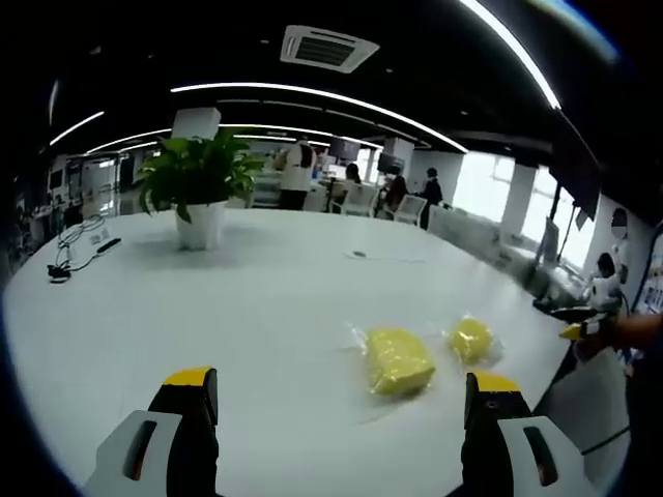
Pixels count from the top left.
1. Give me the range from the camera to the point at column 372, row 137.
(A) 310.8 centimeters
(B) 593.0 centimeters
(B) 593.0 centimeters
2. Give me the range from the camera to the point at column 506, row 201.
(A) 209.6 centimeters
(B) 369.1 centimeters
(B) 369.1 centimeters
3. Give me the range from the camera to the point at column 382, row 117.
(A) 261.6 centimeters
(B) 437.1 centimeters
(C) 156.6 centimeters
(B) 437.1 centimeters
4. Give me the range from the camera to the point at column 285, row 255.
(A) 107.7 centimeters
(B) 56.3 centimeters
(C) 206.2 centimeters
(B) 56.3 centimeters
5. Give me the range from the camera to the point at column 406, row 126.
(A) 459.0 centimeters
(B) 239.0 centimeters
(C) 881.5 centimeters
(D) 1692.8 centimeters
(A) 459.0 centimeters
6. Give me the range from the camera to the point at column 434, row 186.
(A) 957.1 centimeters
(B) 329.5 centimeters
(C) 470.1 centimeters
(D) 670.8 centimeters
(B) 329.5 centimeters
